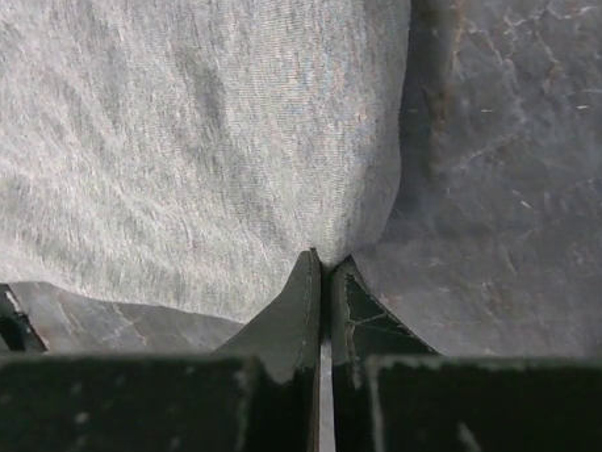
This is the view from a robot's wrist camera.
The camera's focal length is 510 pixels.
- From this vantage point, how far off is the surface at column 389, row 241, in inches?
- Maybe 7.2 inches.
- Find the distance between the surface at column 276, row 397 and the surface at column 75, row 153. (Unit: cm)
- Best guess: 17.9 centimeters.
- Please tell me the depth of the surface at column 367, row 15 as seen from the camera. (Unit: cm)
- 13.1 centimeters from the camera.
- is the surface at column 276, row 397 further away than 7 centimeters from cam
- no
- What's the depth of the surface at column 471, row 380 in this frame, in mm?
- 33 millimeters from the camera.
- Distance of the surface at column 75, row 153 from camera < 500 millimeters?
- yes
